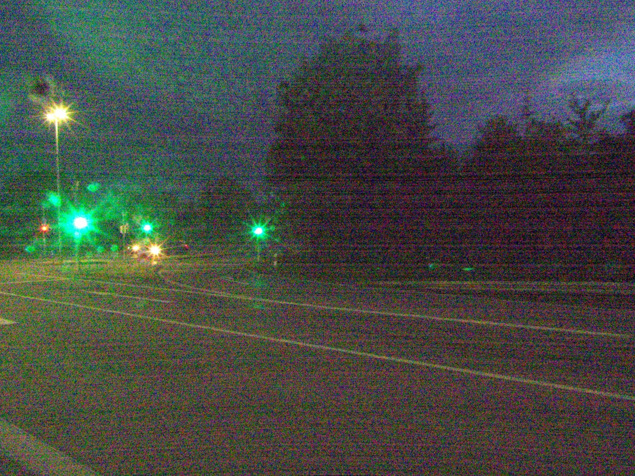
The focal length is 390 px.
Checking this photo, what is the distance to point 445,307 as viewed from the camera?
10.0 meters

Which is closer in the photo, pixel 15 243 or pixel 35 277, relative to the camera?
pixel 35 277

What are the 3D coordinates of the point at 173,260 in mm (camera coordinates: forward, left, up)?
(34215, 12410, -1822)

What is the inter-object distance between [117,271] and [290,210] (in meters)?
12.3

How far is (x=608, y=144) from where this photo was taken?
45.0 feet

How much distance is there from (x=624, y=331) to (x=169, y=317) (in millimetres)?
9065

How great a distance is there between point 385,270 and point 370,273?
779 millimetres

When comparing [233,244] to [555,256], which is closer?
[555,256]

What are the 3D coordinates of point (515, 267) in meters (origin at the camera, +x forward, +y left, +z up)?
(15.83, -8.27, -1.20)

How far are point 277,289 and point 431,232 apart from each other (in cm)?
850

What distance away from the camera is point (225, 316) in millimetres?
8579

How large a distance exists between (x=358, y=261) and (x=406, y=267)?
12.0ft

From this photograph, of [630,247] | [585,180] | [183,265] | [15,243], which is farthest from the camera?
[15,243]

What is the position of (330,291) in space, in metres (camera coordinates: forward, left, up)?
(13.44, -0.44, -1.78)

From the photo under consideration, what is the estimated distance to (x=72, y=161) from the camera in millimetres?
21083

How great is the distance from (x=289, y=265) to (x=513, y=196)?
44.9 feet

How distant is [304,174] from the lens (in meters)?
27.4

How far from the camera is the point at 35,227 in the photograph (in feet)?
177

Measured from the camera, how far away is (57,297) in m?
11.6

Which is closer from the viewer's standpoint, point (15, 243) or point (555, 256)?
point (555, 256)

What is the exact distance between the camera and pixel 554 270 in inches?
573

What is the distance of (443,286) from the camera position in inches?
543

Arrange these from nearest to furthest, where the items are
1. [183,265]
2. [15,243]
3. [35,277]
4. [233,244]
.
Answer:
[35,277] → [183,265] → [15,243] → [233,244]
